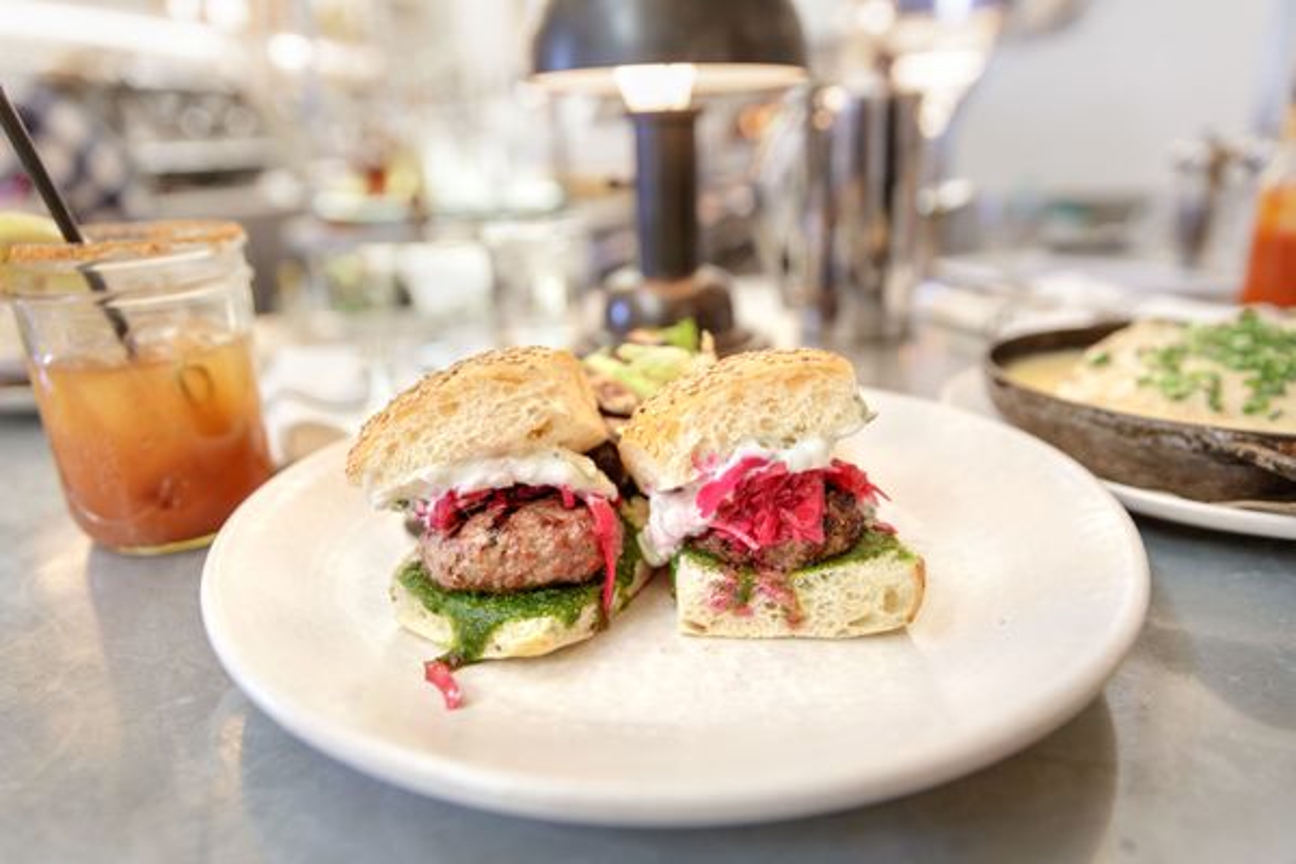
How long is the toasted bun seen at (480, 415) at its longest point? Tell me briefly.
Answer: Best guess, 7.3 cm.
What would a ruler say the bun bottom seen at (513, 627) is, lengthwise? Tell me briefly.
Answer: Somewhere around 6.8 cm.
